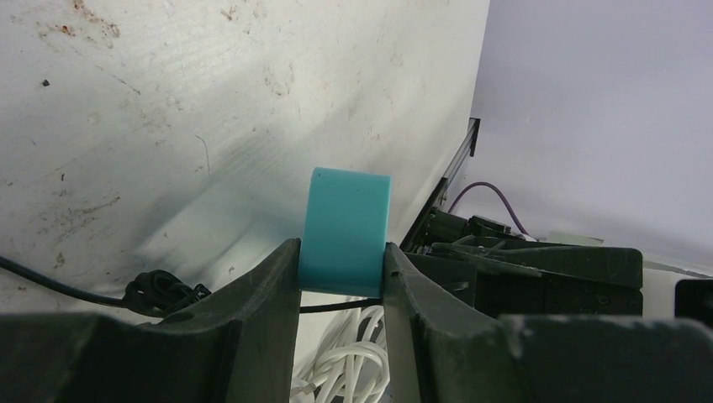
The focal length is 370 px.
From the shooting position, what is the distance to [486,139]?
2.579 feet

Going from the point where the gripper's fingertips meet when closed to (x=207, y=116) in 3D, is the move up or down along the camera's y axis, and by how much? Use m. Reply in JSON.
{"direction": "up", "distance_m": 0.055}

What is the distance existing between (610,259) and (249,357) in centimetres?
22.0

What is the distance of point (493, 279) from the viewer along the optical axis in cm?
24.8

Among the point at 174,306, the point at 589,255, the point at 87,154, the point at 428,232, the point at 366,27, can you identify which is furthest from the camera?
the point at 428,232

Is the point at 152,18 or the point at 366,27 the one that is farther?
the point at 366,27

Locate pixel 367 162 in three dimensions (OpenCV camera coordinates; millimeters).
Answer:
(11, -38, 316)

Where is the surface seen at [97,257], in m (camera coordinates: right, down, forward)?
(-0.091, 0.018, 0.128)

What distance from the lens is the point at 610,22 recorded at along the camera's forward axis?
1.834 ft

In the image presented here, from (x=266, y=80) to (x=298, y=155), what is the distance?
55 millimetres

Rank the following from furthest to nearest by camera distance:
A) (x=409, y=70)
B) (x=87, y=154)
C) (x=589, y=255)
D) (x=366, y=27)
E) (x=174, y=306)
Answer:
(x=409, y=70)
(x=366, y=27)
(x=589, y=255)
(x=174, y=306)
(x=87, y=154)

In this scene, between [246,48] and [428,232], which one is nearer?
[246,48]

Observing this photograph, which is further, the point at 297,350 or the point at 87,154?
the point at 297,350

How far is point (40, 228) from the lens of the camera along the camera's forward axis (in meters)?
0.11

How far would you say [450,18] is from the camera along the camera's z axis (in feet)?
1.32

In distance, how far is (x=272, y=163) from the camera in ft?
0.66

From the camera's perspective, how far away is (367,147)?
0.31 m

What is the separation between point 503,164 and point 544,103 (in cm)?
15.9

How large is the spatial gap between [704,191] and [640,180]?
93 millimetres

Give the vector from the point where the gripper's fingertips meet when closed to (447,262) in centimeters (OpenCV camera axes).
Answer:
(5.4, 1.3, 4.3)

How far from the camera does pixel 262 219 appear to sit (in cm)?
20.8

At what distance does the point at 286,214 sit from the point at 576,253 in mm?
176

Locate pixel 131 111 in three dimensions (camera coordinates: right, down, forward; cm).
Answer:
(-7.6, -3.3, 12.4)

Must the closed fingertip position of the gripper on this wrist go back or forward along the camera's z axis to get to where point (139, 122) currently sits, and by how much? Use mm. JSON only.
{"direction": "back", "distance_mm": 22}

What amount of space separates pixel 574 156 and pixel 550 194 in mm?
103

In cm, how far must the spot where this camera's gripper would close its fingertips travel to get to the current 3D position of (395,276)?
4.9

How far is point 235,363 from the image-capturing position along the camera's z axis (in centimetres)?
6.4
